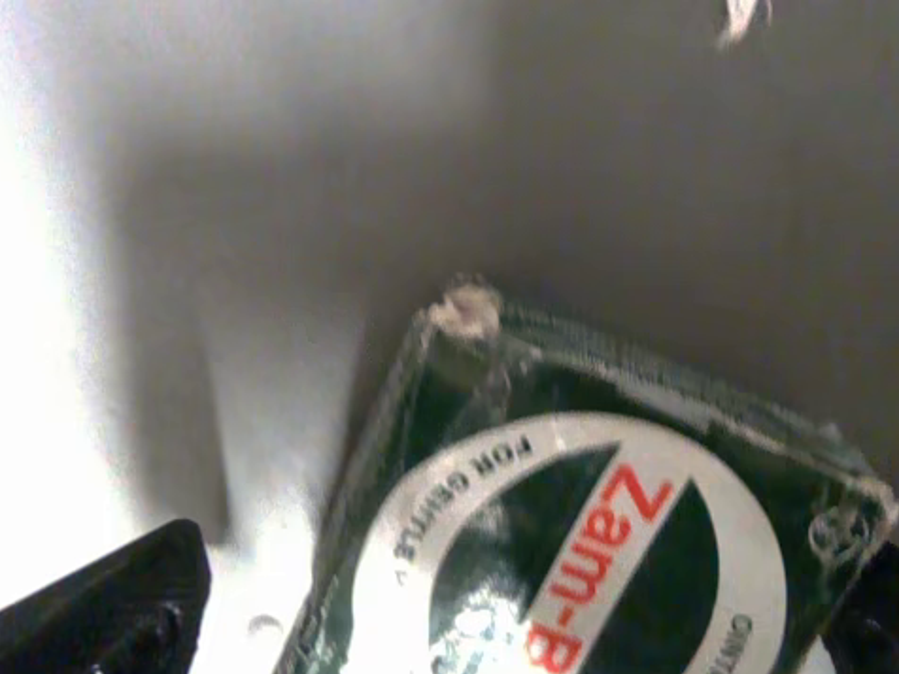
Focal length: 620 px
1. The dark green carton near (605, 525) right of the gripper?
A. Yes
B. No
A
